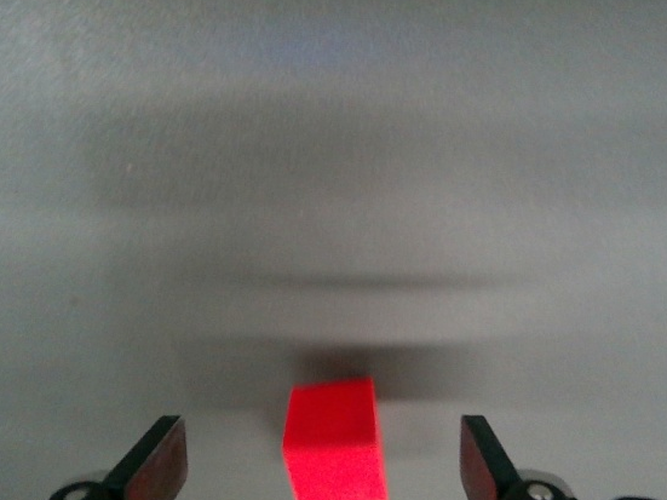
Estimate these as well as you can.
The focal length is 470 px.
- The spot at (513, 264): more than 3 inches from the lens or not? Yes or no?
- Yes.
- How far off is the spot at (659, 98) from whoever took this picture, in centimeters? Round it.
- Looks like 15 centimeters.
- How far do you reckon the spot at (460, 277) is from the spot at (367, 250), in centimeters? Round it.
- Around 4 centimeters, point to point.
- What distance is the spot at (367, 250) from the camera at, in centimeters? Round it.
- 17 centimeters from the camera.
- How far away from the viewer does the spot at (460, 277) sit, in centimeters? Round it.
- Looks like 18 centimeters.
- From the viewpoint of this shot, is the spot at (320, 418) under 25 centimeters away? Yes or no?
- Yes.
